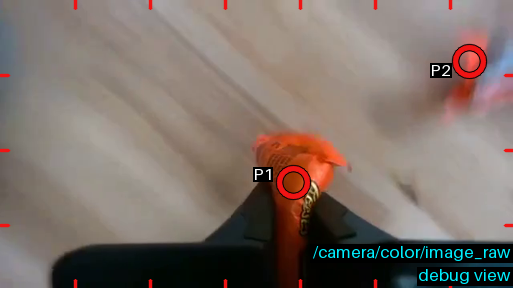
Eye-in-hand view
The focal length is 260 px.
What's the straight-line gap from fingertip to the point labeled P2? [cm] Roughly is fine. 11 centimetres
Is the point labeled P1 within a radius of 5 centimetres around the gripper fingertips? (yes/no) yes
